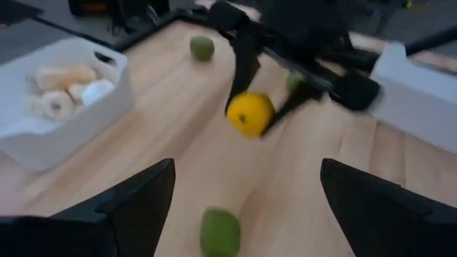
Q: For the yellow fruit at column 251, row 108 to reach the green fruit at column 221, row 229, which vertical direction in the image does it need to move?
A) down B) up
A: A
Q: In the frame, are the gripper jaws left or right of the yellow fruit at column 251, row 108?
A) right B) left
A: B
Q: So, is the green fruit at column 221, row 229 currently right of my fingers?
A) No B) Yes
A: A
